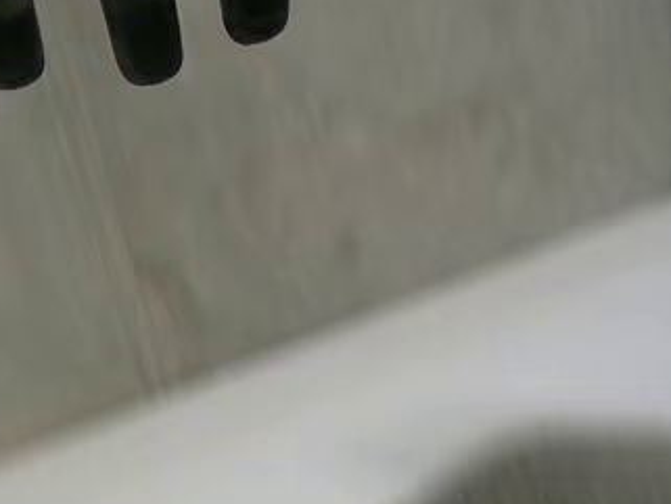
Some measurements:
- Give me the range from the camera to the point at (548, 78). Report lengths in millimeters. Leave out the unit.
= 897
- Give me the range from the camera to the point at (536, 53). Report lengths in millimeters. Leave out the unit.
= 888
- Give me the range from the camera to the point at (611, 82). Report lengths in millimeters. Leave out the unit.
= 945
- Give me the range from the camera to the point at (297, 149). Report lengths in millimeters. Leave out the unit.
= 747
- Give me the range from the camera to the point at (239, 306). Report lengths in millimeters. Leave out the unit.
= 720
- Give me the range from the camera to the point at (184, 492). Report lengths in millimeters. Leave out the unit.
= 491
